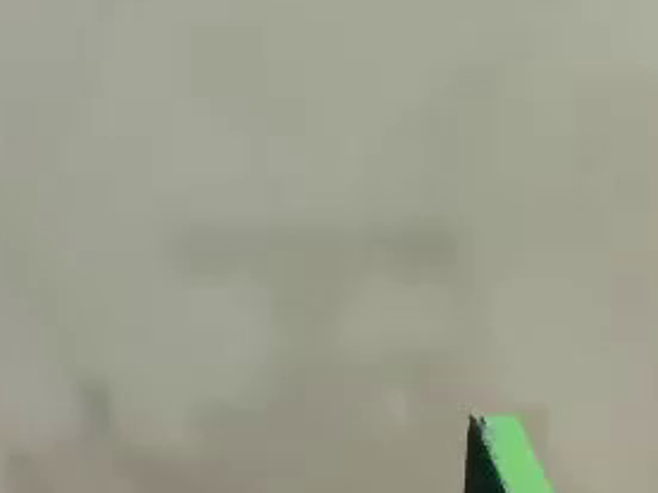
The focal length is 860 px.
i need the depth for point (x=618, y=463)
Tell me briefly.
Around 9.6 in.
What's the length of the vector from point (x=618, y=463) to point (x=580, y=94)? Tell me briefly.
My estimate is 4.4 in.
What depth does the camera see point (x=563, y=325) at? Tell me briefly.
The depth is 9.7 in.
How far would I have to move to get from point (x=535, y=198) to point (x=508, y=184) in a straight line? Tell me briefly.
Best guess: 0.4 in.
